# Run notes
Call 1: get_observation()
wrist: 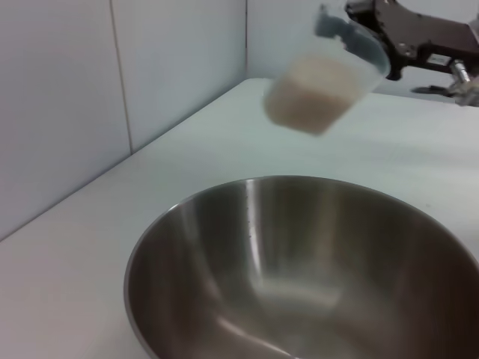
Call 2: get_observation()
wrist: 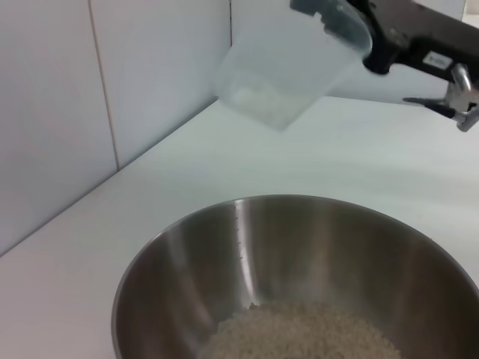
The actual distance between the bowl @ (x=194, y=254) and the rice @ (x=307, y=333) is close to 107 mm.
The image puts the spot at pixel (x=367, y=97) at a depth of 833 mm.
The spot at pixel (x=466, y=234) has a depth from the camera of 467 mm.
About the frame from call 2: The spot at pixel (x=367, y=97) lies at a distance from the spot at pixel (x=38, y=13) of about 580 mm.
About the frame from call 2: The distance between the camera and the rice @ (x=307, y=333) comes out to 358 mm.
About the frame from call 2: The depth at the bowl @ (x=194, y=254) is 360 mm.
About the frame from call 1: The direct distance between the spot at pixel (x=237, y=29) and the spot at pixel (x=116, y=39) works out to 356 mm.
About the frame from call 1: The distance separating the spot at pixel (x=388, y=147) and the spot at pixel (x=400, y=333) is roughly 340 mm.
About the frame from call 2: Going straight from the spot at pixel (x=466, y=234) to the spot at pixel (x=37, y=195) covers 447 mm.
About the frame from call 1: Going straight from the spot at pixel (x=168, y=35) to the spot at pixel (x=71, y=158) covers 234 mm.
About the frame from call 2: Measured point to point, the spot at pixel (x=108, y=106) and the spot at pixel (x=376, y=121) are 414 mm apart.
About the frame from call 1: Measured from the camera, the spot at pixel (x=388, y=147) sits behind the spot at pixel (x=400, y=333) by 288 mm.
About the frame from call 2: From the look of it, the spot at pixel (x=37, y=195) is 491 mm from the camera.
